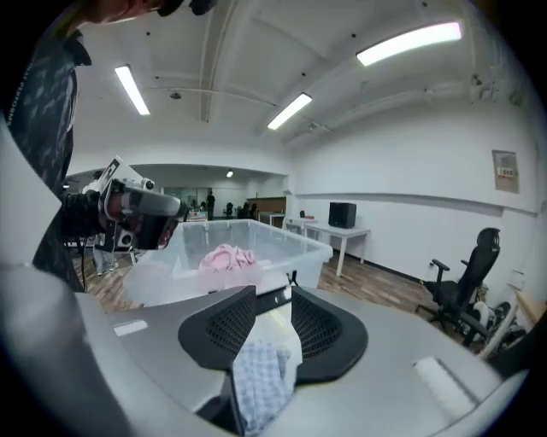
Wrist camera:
Which of these is closer to the viewer: the spot at (373, 259) or the spot at (194, 223)?
=> the spot at (194, 223)
i need the depth for the spot at (339, 292)
=> 1.54 m
Please tell me the depth of the spot at (243, 238) as seen from the camera.
=> 0.79 m
Please tell me the depth of the spot at (355, 255) as seen from the camera.
=> 2.52 m
